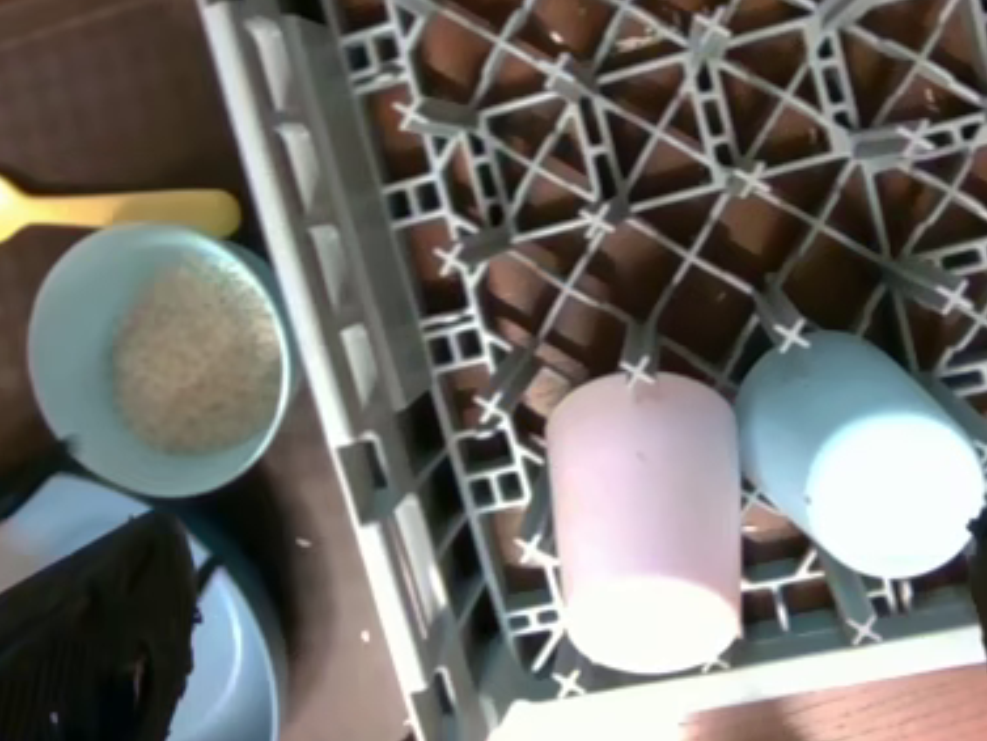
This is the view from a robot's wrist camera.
the bowl at x=106, y=271 lateral offset from jaws	20.5 cm to the left
depth to the bowl at x=106, y=271	37.5 cm
